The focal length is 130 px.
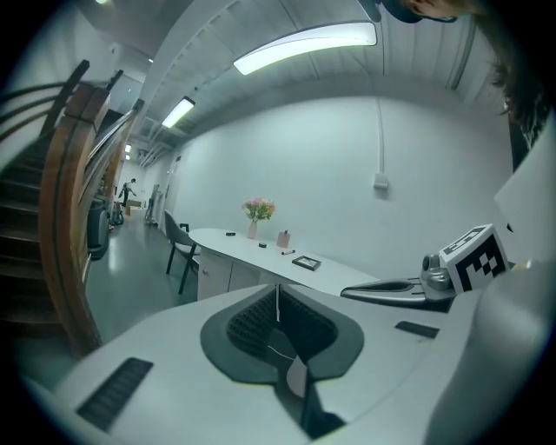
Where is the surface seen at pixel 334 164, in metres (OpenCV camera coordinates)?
(0.449, -0.435, 0.947)

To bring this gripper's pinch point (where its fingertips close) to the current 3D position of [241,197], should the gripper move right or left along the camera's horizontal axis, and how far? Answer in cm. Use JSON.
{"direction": "left", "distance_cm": 39.3}

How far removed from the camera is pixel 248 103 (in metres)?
1.609

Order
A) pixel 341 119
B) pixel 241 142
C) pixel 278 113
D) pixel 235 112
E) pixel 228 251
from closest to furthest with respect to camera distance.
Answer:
pixel 228 251
pixel 341 119
pixel 278 113
pixel 241 142
pixel 235 112

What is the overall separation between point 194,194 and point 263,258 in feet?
6.303

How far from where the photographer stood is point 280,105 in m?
1.304

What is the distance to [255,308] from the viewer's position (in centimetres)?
7.7

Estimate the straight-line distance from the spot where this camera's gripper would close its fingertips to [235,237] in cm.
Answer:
83.5

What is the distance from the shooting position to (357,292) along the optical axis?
13.4cm

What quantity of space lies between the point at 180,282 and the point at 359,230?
1878mm

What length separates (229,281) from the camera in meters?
0.655

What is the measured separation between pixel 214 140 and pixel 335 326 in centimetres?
252.2

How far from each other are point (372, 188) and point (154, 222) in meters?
4.717

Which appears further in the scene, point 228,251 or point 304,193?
point 304,193

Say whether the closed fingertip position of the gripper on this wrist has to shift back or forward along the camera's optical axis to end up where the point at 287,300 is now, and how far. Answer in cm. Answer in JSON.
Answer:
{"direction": "back", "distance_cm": 1.9}

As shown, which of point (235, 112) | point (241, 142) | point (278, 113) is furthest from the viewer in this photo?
point (235, 112)

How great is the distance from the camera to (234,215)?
1.381 meters

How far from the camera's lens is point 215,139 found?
186.2 cm

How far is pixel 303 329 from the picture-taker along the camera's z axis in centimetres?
7.1

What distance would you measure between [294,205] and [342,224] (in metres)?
0.409

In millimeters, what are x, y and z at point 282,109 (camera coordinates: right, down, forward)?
(67, -1300, 1274)

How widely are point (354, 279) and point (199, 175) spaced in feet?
7.783

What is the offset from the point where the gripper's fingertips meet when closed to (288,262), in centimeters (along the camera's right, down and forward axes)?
(5.1, 16.2, 52.5)

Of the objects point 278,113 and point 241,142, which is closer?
point 278,113

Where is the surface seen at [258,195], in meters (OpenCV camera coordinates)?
(-0.181, -0.240, 1.256)

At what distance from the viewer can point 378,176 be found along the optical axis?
2.443 ft

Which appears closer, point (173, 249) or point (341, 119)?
point (341, 119)
